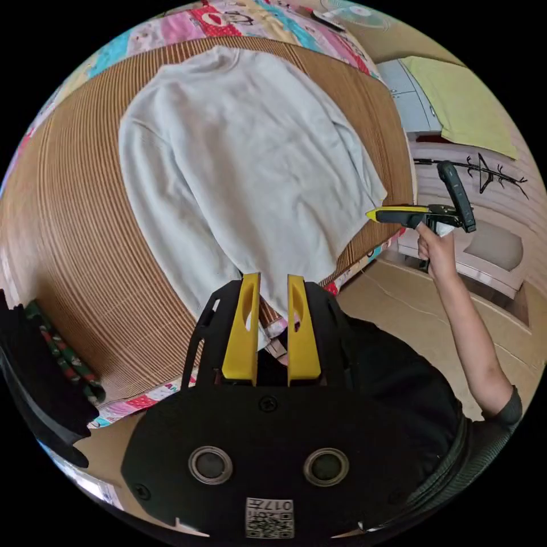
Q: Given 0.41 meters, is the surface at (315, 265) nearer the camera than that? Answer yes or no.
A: Yes
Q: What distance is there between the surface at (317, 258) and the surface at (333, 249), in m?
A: About 0.045 meters
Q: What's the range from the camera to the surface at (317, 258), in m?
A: About 0.281 meters
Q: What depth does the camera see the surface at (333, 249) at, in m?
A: About 0.295 meters
